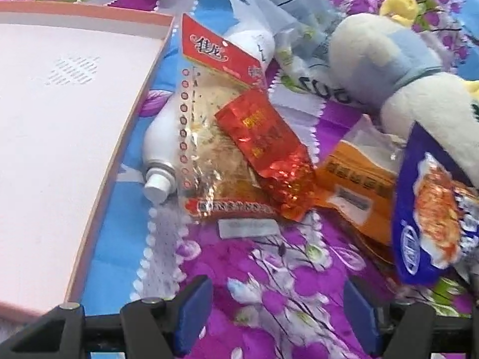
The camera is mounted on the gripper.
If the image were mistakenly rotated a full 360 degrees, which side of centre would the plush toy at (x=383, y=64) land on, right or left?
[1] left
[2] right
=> [2]
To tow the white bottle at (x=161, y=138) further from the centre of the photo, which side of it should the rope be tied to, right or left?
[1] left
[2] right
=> [1]
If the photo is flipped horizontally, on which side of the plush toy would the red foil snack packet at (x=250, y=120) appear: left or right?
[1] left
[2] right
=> [2]
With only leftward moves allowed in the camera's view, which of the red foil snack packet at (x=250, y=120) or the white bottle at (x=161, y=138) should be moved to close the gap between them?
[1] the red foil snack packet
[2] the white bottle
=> [1]
